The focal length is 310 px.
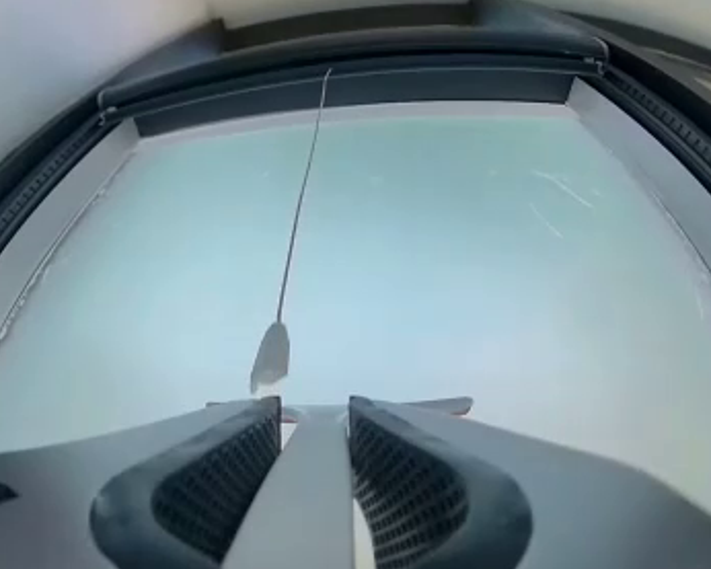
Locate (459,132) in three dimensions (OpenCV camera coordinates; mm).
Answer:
(144, -201, 383)

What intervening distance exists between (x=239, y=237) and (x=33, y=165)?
359mm

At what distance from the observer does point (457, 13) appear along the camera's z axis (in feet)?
2.638

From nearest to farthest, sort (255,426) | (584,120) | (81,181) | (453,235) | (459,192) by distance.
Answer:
(255,426)
(453,235)
(459,192)
(81,181)
(584,120)

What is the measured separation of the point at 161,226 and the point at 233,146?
0.174 m

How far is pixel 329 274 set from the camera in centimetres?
25.9

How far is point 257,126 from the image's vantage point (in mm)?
432

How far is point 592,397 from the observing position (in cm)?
18.5

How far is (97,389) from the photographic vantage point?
0.201m

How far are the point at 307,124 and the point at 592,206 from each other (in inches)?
15.32

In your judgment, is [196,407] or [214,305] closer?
[196,407]

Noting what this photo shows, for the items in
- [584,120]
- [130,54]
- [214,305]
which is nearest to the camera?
[214,305]

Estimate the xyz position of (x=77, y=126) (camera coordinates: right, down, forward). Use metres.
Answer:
(-0.454, -0.251, 0.349)

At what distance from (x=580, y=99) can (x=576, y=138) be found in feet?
0.312

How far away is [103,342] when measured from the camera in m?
0.226

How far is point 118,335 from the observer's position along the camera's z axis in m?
0.230

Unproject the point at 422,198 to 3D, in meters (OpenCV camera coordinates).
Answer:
(0.069, -0.087, 0.308)

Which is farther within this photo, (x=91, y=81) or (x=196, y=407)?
(x=91, y=81)

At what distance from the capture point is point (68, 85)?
1.138ft

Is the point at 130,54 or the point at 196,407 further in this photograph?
the point at 130,54

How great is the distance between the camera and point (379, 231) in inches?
11.21

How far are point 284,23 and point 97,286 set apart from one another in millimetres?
1067

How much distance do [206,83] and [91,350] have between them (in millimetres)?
391
